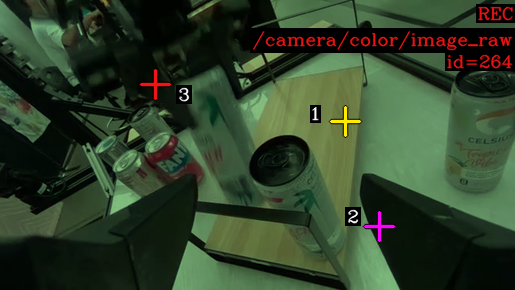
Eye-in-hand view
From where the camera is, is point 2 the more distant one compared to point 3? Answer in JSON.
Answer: {"estimate": false}
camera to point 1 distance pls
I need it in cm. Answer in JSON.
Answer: {"estimate_cm": 43.6}
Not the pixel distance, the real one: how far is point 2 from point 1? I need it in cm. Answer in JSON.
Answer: {"estimate_cm": 36.6}
